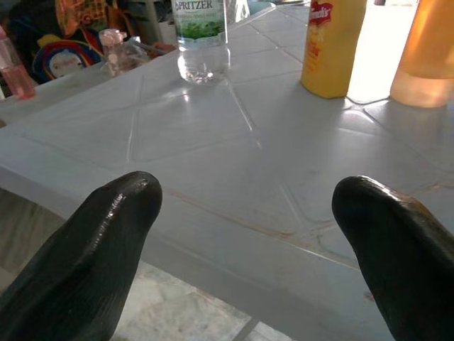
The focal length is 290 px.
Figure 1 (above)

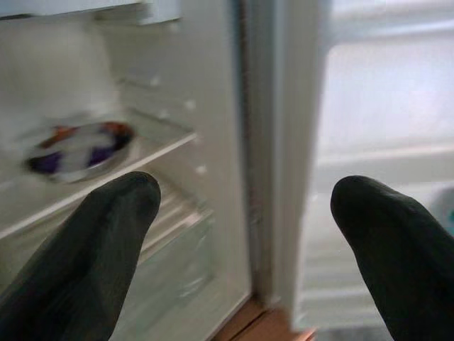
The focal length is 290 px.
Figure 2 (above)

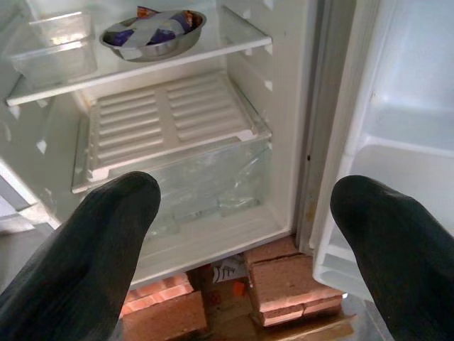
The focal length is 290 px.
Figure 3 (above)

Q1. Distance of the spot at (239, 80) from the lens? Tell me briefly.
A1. Somewhere near 0.639 m.

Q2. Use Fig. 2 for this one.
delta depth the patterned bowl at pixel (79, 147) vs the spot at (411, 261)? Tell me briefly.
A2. Close to 0.359 m.

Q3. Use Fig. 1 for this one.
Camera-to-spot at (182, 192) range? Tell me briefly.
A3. Approximately 0.200 m.

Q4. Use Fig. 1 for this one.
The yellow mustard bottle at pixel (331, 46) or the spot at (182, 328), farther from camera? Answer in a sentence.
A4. The farther one is the spot at (182, 328).

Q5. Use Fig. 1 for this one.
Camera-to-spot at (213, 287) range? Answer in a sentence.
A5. The camera is 0.163 m from the spot at (213, 287).

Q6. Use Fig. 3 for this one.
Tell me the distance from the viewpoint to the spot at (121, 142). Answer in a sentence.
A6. It's 0.551 m away.

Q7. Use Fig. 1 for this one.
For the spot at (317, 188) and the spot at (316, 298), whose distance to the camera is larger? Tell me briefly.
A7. Probably the spot at (317, 188).

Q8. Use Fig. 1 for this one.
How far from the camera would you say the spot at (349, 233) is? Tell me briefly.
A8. About 0.093 m.

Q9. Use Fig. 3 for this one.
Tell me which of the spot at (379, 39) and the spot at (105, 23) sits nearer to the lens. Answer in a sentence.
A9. I'd say the spot at (379, 39).

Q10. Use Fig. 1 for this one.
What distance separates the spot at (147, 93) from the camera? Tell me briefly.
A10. Close to 0.341 m.

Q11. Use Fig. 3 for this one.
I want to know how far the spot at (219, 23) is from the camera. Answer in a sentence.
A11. It's roughly 0.591 m from the lens.

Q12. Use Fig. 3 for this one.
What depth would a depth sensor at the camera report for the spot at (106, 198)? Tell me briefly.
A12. Looks like 0.072 m.

